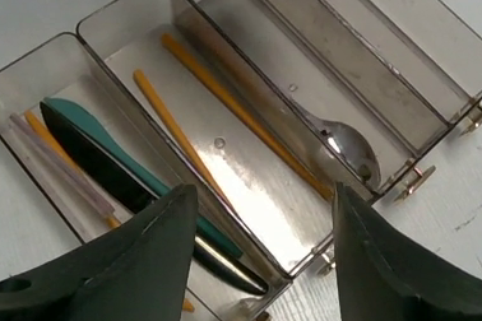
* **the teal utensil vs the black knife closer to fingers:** the black knife
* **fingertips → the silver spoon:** 25.7 cm
